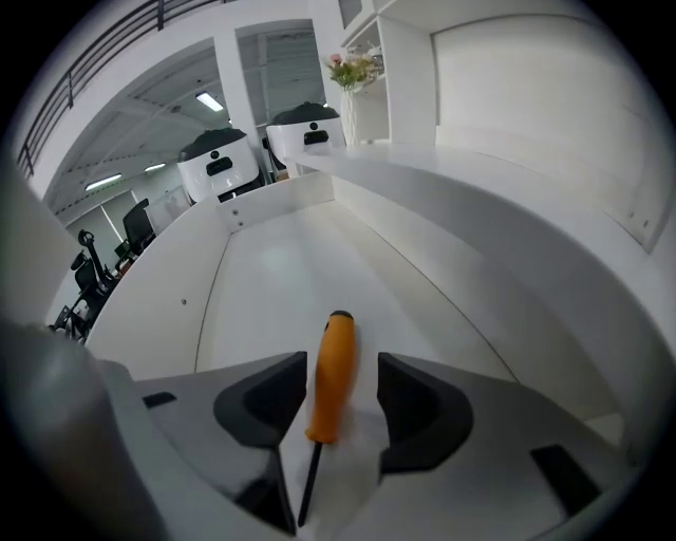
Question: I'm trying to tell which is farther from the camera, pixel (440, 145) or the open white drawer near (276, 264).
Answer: Pixel (440, 145) is the more distant one.

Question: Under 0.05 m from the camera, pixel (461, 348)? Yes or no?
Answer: No

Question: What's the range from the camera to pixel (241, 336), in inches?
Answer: It's about 6.0 in away.

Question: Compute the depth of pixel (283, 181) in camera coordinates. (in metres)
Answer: 0.336 m from the camera.

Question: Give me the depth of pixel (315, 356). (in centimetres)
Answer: 13.2 cm, roughly.

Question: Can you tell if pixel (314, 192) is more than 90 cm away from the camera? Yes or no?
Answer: No

